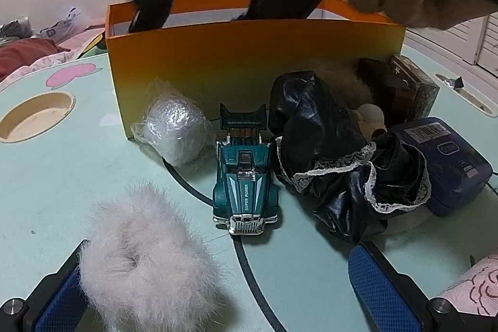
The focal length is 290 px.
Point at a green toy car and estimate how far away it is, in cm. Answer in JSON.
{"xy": [246, 199], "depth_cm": 11.7}
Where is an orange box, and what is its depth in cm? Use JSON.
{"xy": [215, 58], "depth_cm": 16.7}
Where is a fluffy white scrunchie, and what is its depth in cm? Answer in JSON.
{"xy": [150, 276], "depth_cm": 8.2}
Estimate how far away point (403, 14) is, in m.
0.09
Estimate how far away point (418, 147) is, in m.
0.14
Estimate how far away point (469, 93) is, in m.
0.27
